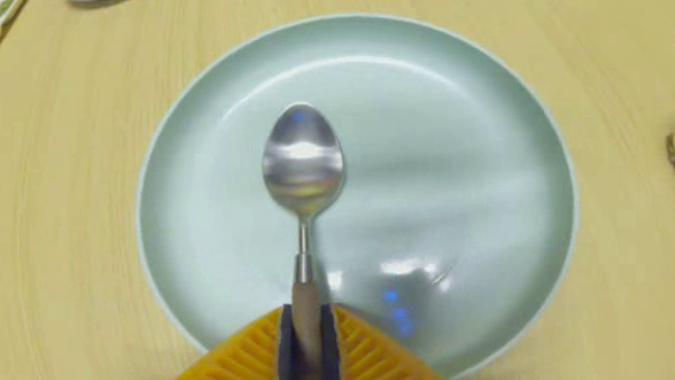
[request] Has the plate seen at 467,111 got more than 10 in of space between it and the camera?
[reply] No
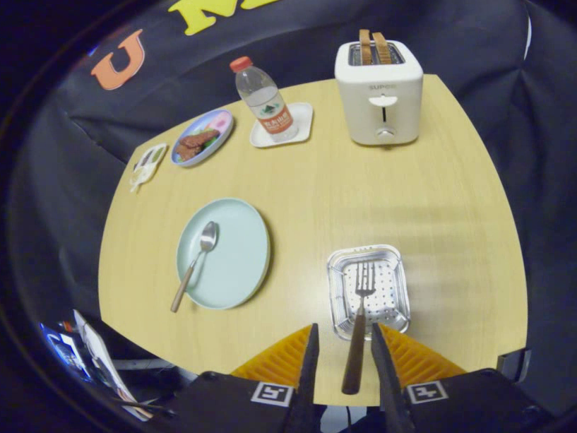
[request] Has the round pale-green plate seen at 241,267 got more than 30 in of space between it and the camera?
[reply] No
